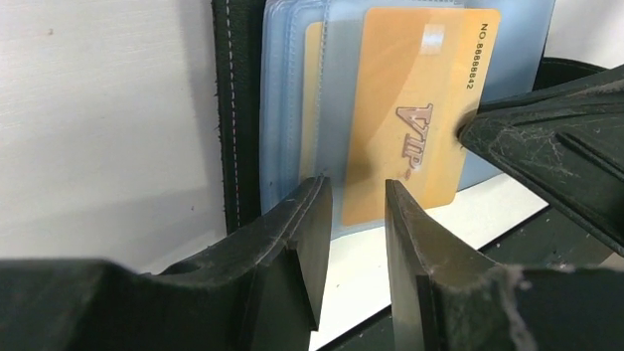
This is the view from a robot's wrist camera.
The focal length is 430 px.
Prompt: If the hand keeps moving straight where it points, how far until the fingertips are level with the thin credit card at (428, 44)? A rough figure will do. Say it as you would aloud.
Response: thirty-two millimetres

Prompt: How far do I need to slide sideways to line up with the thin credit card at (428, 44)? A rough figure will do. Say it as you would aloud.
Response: twenty-four millimetres right

